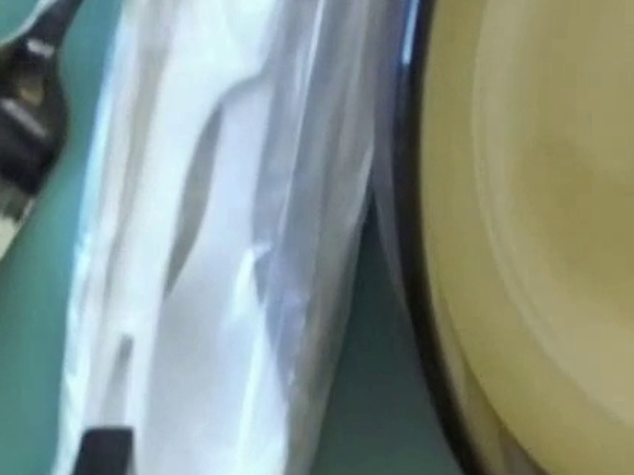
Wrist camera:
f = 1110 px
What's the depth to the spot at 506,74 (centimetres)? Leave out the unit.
20.1

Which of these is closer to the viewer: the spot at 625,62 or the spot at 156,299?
spot at 156,299

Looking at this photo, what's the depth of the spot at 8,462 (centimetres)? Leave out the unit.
17.7

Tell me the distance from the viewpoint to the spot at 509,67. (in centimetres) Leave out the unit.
20.1

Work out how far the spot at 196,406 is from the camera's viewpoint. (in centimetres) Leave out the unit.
17.5

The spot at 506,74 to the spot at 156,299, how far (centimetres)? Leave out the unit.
7.5

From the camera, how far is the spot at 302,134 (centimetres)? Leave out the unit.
17.4

